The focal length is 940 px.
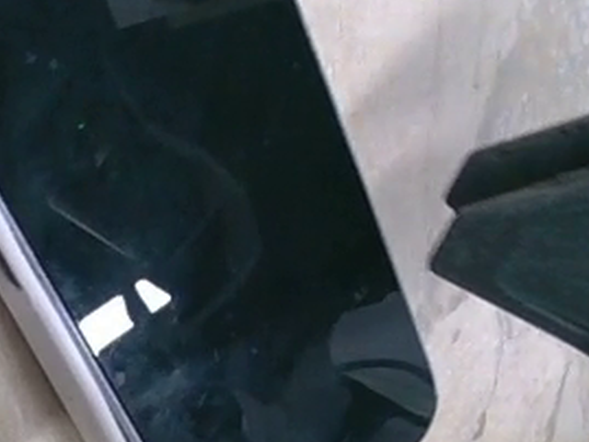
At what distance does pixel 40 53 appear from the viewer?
142 millimetres

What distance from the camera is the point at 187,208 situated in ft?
0.555

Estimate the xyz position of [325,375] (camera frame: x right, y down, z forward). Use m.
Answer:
(0.006, 0.034, 0.206)

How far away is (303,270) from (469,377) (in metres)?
0.110

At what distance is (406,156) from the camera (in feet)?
0.823

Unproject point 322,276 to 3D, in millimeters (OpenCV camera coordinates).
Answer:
(5, 12, 203)

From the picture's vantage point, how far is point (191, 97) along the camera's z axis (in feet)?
0.553

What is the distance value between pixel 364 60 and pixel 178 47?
7.6 centimetres

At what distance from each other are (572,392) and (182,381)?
0.718 ft

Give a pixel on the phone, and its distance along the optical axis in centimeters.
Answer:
(158, 230), 16.3 centimeters

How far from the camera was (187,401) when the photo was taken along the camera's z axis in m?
0.172

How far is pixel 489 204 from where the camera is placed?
0.569ft

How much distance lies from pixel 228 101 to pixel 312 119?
25 mm

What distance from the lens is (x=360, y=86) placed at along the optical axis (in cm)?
23.2

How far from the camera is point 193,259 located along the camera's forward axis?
0.171 metres
